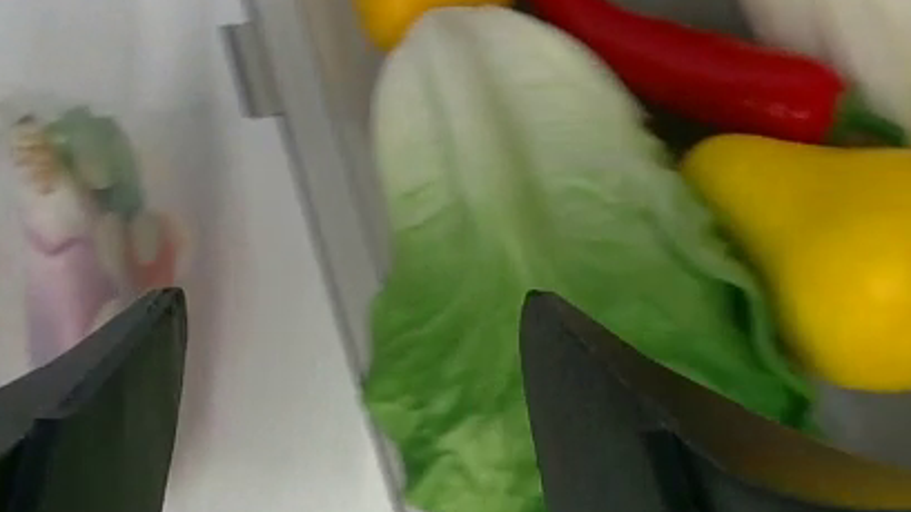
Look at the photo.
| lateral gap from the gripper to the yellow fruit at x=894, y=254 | right: 13.2cm |
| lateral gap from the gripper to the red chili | right: 11.1cm |
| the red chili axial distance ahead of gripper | 12.5cm |
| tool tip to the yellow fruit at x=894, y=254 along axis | 4.4cm |
